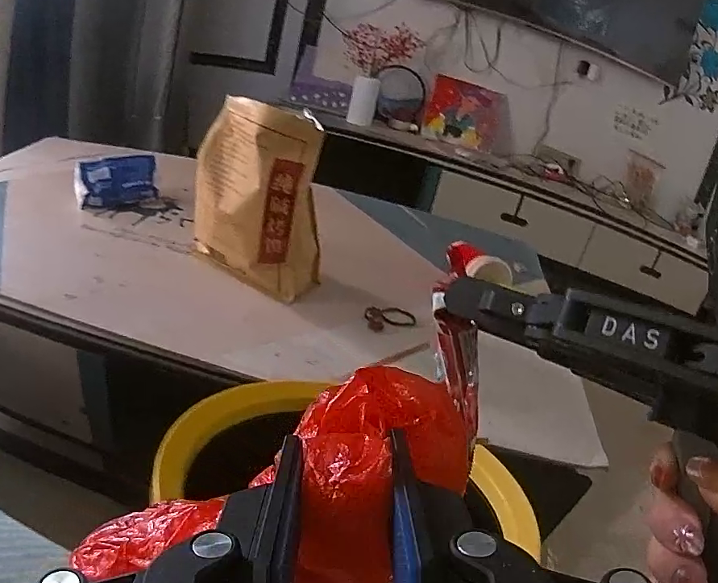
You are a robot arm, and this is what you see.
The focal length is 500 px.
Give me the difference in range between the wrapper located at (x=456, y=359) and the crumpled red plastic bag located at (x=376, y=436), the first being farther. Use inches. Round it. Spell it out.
four inches
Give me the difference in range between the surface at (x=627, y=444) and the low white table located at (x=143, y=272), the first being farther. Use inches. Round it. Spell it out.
twenty-seven inches
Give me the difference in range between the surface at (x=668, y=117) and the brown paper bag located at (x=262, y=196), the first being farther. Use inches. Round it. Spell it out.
forty-eight inches
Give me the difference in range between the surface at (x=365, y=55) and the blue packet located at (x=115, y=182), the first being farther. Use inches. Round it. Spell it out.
forty-one inches
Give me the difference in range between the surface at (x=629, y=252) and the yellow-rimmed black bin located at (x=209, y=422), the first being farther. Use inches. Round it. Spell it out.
fifty-six inches
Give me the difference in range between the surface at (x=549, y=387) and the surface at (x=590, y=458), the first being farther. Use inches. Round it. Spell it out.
four inches
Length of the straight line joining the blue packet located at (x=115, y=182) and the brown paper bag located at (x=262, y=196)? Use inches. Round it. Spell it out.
sixteen inches
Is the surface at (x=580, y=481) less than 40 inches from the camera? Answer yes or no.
yes
